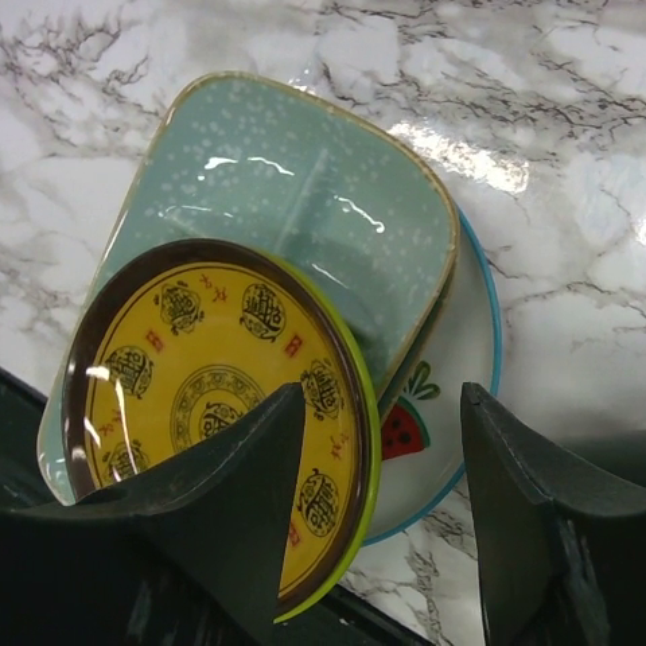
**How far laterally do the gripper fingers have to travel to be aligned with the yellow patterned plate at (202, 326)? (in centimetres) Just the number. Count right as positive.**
-7.6

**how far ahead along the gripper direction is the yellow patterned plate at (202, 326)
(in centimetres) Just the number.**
6.1

